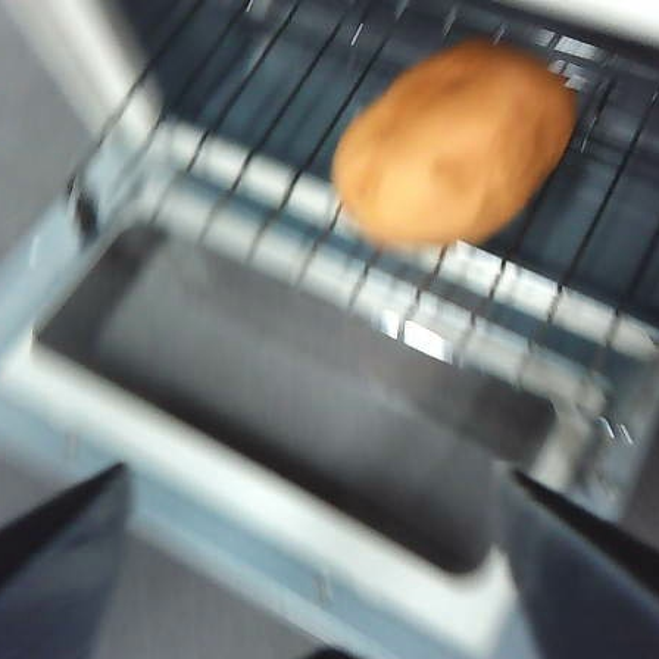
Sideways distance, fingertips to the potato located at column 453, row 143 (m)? right by 0.043 metres
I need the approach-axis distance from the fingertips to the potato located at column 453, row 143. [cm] 11.2 centimetres
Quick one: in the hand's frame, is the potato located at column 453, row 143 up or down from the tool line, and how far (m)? up by 0.057 metres
